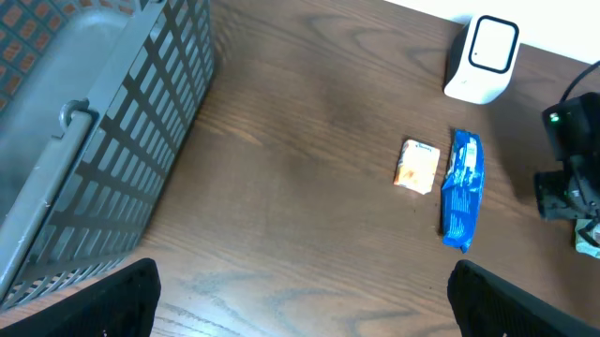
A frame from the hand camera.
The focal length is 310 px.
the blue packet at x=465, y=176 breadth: 59 mm
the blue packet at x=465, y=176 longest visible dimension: 183 mm
